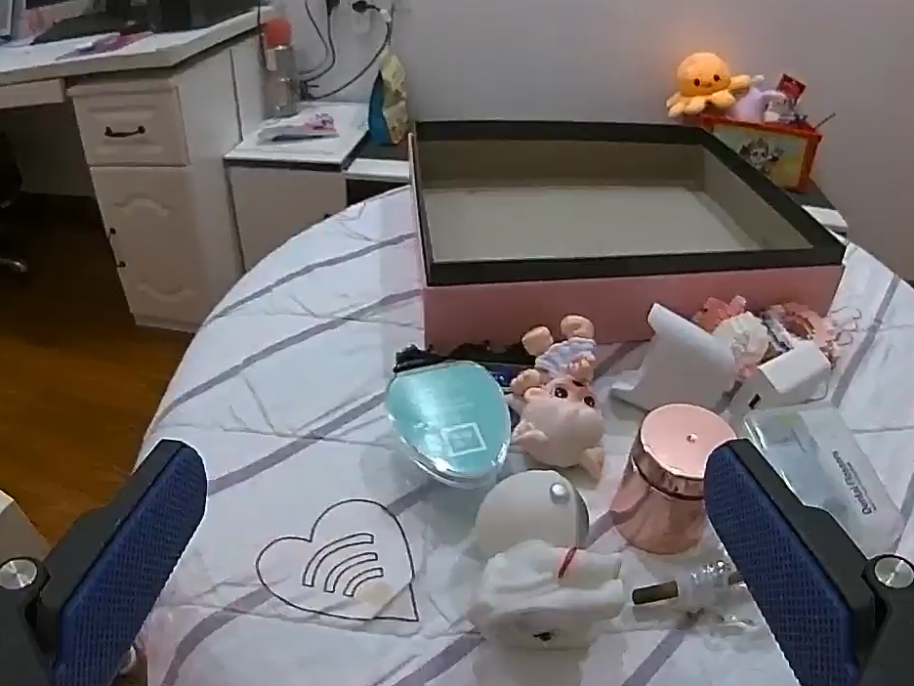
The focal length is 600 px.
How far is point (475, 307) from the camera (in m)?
0.328
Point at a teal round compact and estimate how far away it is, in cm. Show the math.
Position in the image: (450, 410)
Edges: (400, 438), (509, 414)
Apparent size = sqrt((509 - 400)**2 + (438 - 414)**2) = 112 px
Actual size ~ 4.9 cm
Depth = focal length * actual size / apparent size = 600 * 4.9 / 112 = 26.2 cm
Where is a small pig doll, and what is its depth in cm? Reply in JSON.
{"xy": [559, 428], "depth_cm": 26.0}
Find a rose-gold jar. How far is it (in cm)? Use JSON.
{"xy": [656, 507], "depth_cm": 22.0}
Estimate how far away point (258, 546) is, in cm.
22.8
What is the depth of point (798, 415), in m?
0.255
